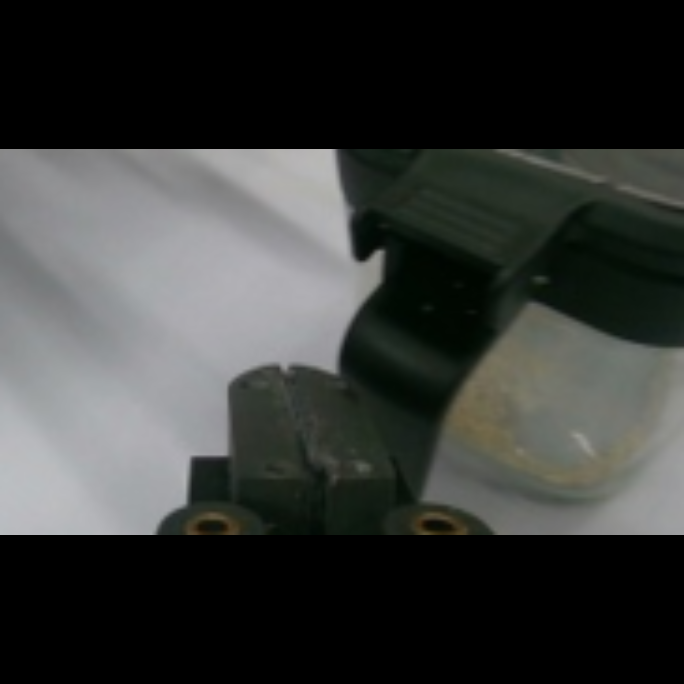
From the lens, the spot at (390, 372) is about 101 mm away.
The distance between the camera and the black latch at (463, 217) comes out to 100 mm.
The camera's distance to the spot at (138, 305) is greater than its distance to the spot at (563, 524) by 47 mm.
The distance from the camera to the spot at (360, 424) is 87 mm.
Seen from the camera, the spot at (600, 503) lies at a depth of 160 mm.
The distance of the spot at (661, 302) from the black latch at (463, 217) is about 30 mm.
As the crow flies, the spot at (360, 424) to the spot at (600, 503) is 95 mm.
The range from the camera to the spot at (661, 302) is 101 mm.
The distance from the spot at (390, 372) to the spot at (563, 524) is 79 mm.
